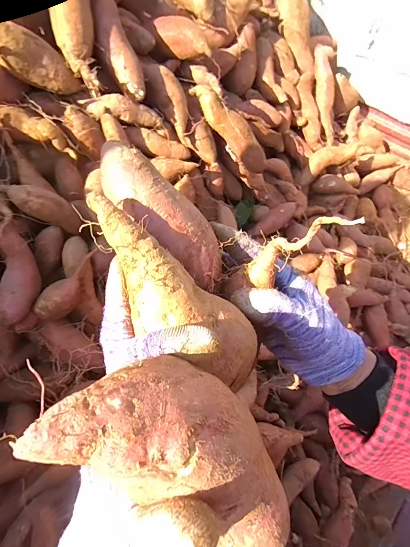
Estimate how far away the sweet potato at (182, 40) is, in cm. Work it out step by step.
Endpoints: (153, 20), (211, 55)
Physical size ≈ 11.5 cm
Size in the image = √((211 − 153)² + (55 − 20)²) = 68 px
Focal length ≈ 300 px
Depth = focal length × physical size / size in the image = 300 × 11.5 / 68 = 50.7 cm
